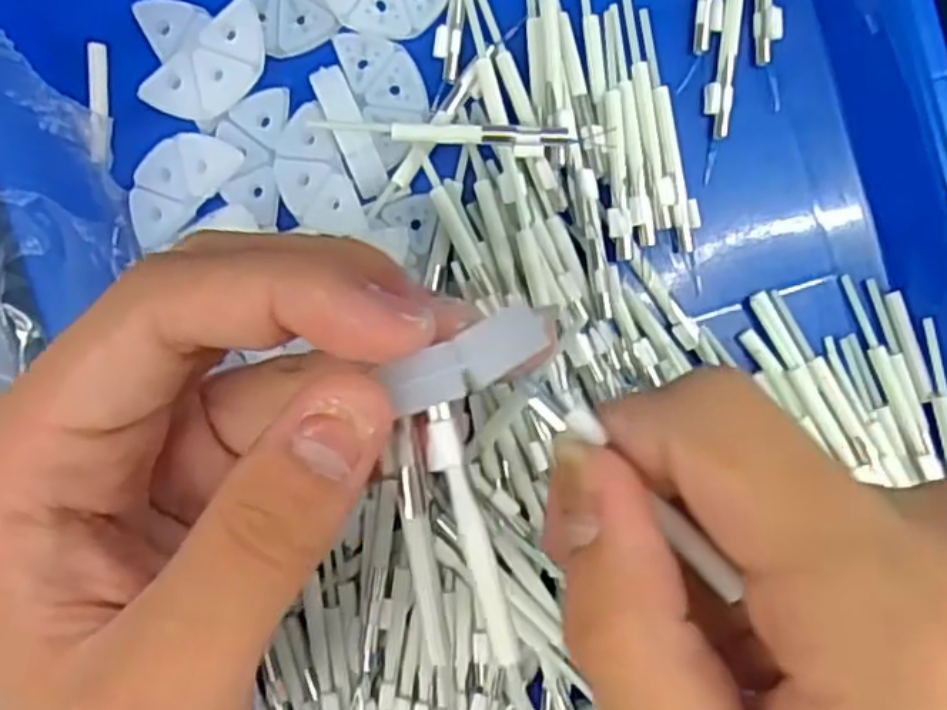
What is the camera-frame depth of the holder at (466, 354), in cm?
14.3
